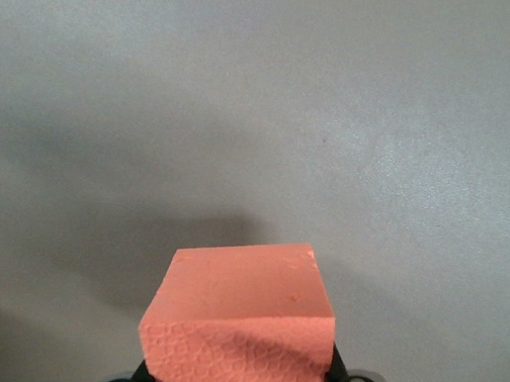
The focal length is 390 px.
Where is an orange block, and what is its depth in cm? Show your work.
Position in the image: (237, 325)
Edge pixels: (143, 347), (333, 342)
Apparent size = sqrt((333 - 143)**2 + (347 - 342)**2) = 190 px
Actual size ~ 5.9 cm
Distance = focal length * actual size / apparent size = 390 * 5.9 / 190 = 12.1 cm
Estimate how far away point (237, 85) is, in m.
0.213
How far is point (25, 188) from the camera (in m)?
0.219
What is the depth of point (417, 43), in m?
0.212
